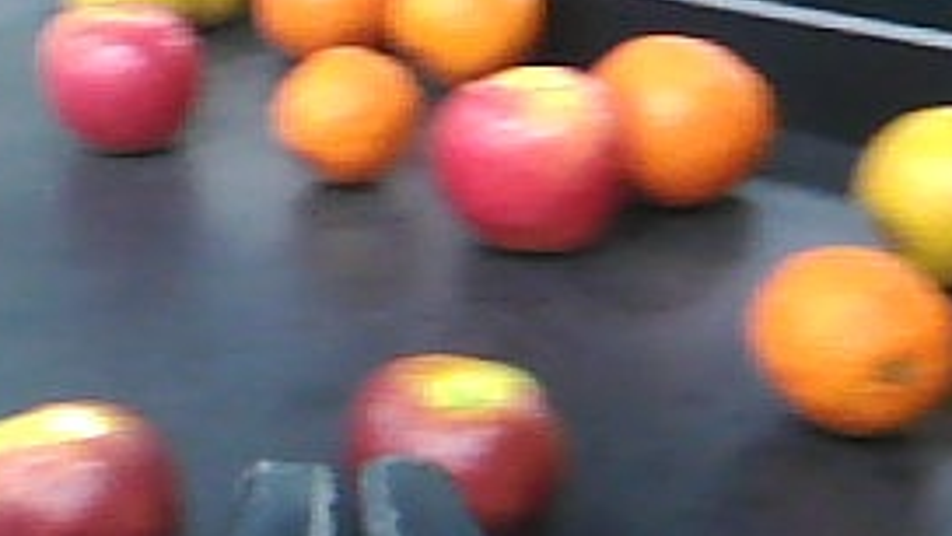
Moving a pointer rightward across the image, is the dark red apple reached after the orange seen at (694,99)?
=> No.
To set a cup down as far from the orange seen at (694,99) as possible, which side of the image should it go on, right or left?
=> Left.
